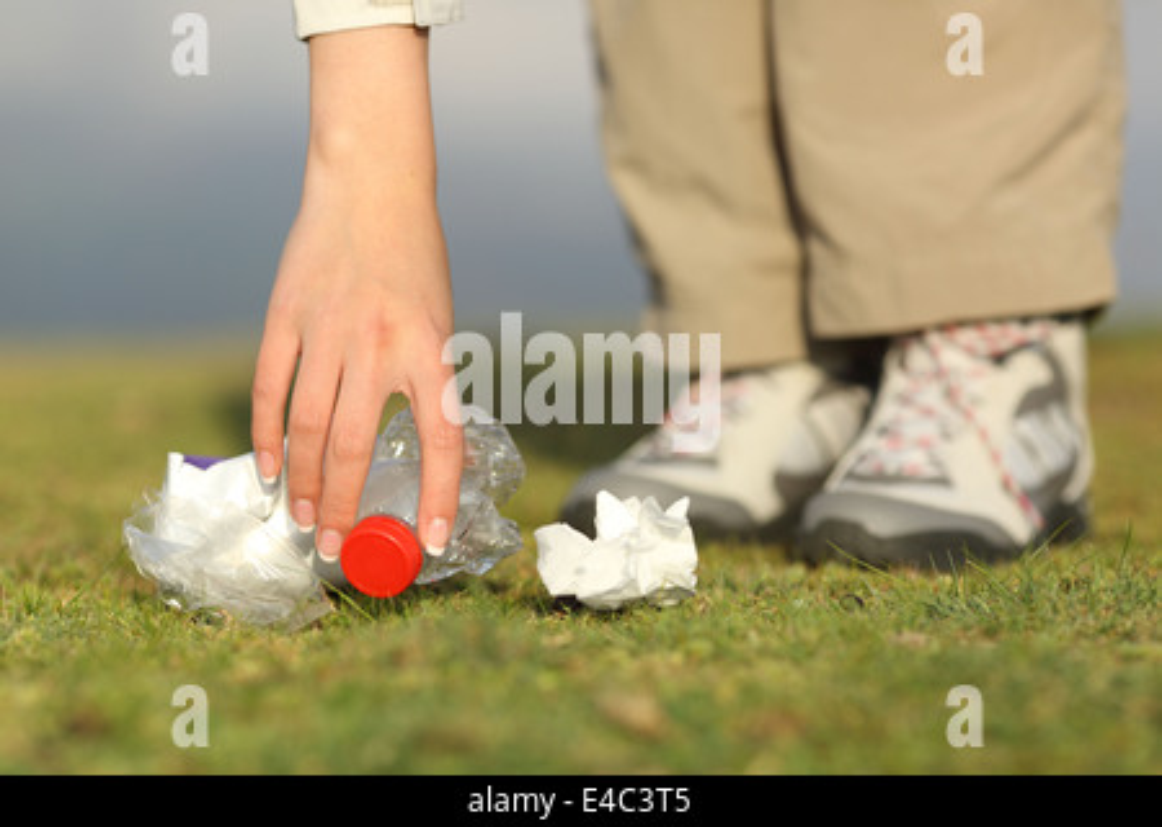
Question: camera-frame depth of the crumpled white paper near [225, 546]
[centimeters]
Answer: 68.5 cm

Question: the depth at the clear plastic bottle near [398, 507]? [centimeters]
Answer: 70.5 cm

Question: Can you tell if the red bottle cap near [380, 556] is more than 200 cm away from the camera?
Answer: no

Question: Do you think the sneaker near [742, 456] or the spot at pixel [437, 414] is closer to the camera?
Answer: the spot at pixel [437, 414]

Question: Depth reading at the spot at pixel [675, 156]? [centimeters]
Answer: 101.3 cm

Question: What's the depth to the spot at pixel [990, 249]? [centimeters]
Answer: 86.9 cm

